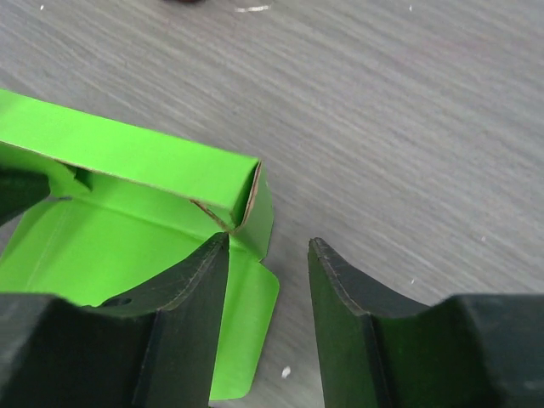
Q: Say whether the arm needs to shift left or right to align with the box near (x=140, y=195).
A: left
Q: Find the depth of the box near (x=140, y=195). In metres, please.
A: 0.195
